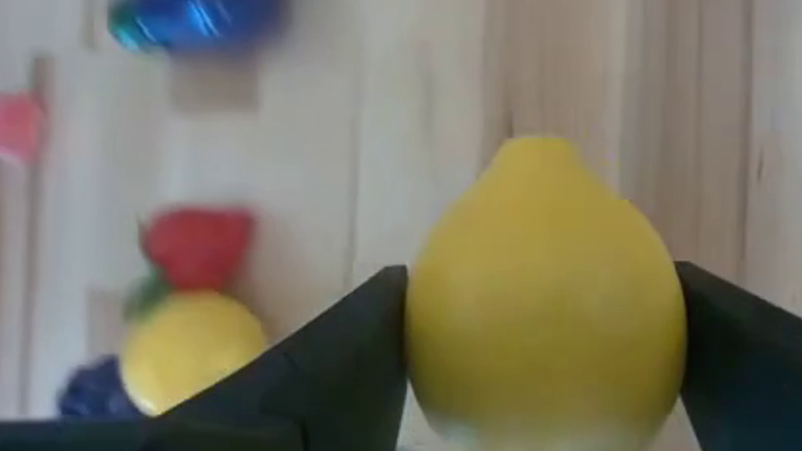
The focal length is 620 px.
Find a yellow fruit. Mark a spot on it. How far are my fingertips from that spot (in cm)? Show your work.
Where the fingertips would meet: pixel (540, 285), depth ≈ 10.9 cm
Yellow fruit: pixel (545, 304), depth ≈ 8.2 cm
Ahead = object depth - fingertip depth = 8.2 - 10.9 = -2.7 cm
Right of the fingertips ≈ -0.2 cm
Down from the fingertips ≈ -0.2 cm
Total distance = √(ahead² + right² + down²) = √((-2.7)² + (-0.2)² + (-0.2)²) = 2.7 cm
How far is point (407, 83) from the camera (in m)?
0.205
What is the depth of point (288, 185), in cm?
22.3
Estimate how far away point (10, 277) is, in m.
0.283
